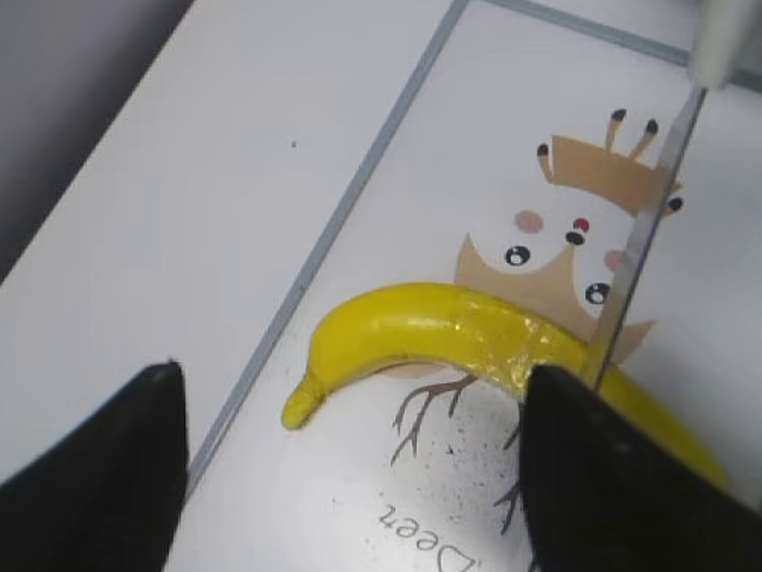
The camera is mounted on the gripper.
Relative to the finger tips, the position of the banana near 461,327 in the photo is higher.
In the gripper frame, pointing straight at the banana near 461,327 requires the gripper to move down.
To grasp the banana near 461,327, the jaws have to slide right.
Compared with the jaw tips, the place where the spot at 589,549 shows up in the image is lower.
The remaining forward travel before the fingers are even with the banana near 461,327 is 17.6 centimetres.
